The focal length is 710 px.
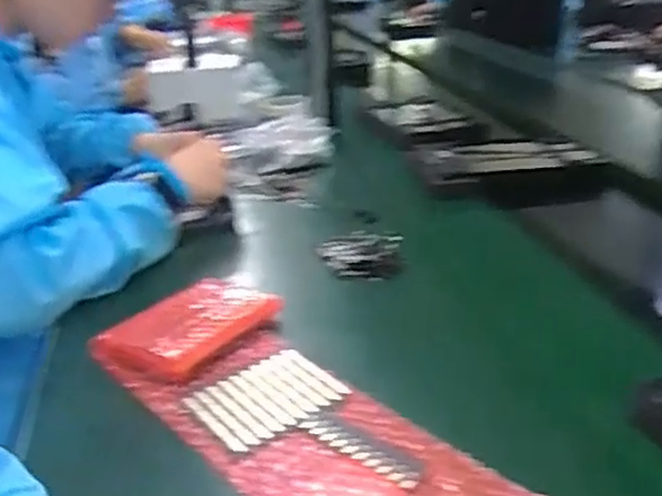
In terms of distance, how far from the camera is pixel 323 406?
51.0 centimetres

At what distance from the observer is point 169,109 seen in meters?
1.261

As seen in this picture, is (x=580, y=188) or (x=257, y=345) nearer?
(x=257, y=345)

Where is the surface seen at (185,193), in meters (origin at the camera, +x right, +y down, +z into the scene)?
(-0.162, -0.061, 0.801)

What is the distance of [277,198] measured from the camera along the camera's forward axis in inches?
35.24

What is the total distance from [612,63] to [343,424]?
61.28 inches

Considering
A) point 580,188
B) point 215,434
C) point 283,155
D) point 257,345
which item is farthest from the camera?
point 283,155

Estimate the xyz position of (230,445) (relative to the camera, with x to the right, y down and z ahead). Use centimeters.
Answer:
(-6.8, 13.3, 48.4)

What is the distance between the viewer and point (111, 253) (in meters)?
0.691

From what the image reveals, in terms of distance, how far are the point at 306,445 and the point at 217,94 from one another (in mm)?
874

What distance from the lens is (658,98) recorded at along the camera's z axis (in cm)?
132.9

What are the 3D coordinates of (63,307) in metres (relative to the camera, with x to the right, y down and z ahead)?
(-0.239, 0.053, 0.650)

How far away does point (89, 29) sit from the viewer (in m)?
0.841

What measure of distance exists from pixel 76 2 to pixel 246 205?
11.78 inches

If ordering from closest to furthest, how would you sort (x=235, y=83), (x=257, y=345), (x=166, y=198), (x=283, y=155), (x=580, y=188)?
(x=257, y=345), (x=166, y=198), (x=580, y=188), (x=283, y=155), (x=235, y=83)

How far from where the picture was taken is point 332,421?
49.4cm

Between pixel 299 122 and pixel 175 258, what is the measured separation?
31.3 centimetres

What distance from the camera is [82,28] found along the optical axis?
0.831 meters

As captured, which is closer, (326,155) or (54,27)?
(54,27)

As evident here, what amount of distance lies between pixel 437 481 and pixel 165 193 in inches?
18.49

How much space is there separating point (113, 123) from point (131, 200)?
335mm

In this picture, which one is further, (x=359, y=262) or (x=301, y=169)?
(x=301, y=169)

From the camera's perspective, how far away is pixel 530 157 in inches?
37.92
